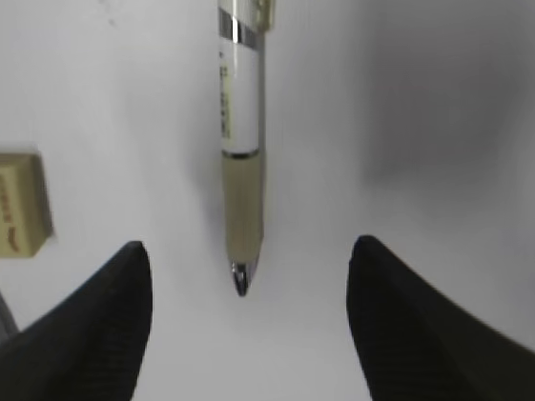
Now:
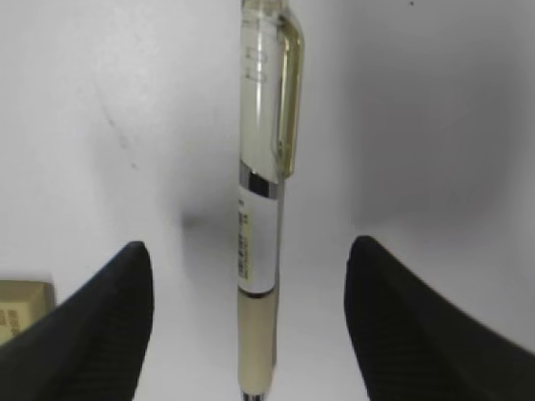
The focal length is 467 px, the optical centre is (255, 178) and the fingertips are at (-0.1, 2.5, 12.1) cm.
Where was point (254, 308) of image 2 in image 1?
[238, 168]
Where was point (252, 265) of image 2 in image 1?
[234, 123]
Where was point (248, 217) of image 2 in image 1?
[228, 70]
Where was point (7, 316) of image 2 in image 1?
out of view
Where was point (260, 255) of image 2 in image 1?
[242, 111]
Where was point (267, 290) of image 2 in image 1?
[251, 151]
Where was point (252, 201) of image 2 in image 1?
[231, 52]
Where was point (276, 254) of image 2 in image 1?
[259, 113]
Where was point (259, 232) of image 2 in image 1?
[240, 85]
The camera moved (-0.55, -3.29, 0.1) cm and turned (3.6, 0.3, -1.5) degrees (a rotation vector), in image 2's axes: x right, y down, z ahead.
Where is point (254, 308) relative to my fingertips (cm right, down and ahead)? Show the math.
In image 1: (238, 168)
Lens distortion: small
Corrected for the turn = (238, 168) rotated by (-3.6, -0.3, 1.5) degrees = (235, 197)
Shift in y = 197 - 308 = -111 px
Pixels from centre = 197 - 178 = 19 px
Depth = (focal length * move down - pixels from centre * move ahead) / shift = (467 * (-3.29) - 19 * 0.1) / (-111) = (-1536.43 - 1.9) / (-111) = -1538.33 / (-111) = 13.9 cm
Right of the camera = (x - centre x) * depth / focal length = (254 - 255) * 13.9 / 467 = 0.0 cm
Down from the camera = (y - centre y) * depth / focal length = (308 - 178) * 13.9 / 467 = 3.9 cm
From the fingertips = (right, down, depth) - fingertips = (0.0, 3.9, 13.9) - (-0.1, 2.5, 12.1) = (0.1, 1.4, 1.8) cm
Is that point where the fingertips would close? no
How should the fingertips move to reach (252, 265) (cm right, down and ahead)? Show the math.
In image 1: (234, 123)
Lens distortion: small
Corrected for the turn = (234, 123) rotated by (-3.6, -0.3, 1.5) degrees = (233, 152)
Shift in y = 152 - 265 = -113 px
Pixels from centre = 152 - 178 = -26 px
Depth = (focal length * move down - pixels from centre * move ahead) / shift = (467 * (-3.29) - (-26) * 0.1) / (-113) = (-1536.43 - (-2.6)) / (-113) = -1533.83 / (-113) = 13.6 cm
Right of the camera = (x - centre x) * depth / focal length = (252 - 255) * 13.6 / 467 = -0.1 cm
Down from the camera = (y - centre y) * depth / focal length = (265 - 178) * 13.6 / 467 = 2.5 cm
From the fingertips = (right, down, depth) - fingertips = (-0.1, 2.5, 13.6) - (-0.1, 2.5, 12.1) = (0.0, 0.0, 1.5) cm
Is that point where the fingertips would close? maybe
